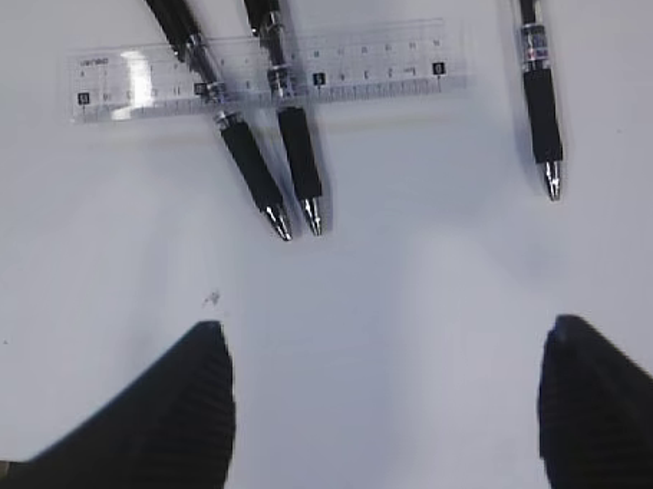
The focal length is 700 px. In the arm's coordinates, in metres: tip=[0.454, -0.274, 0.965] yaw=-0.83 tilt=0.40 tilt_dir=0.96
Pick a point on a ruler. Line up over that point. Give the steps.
Ruler: pixel (356, 63)
Spot straight below the gripper: (411, 233)
Gap right in the picture ≈ -0.022 m
Gap up in the picture ≈ 0.072 m
Picture right, in the arm's axes = (cos(yaw), sin(yaw)) = (cos(-0.83), sin(-0.83)) = (0.675, -0.738)
Picture up, in the arm's axes = (-sin(yaw), cos(yaw)) = (0.738, 0.675)
Move = gap right * picture right + gap up * picture up = -0.022 * (0.675, -0.738) + 0.072 * (0.738, 0.675) = (0.038, 0.065) m
New position = tip + move = (0.454, -0.274) + (0.038, 0.065) = (0.492, -0.209) m
Distance to move = sqrt(0.038^2 + 0.065^2) = 0.075 m
Already lined up (within 0.02 m)? 0.075 >= 0.02, so no
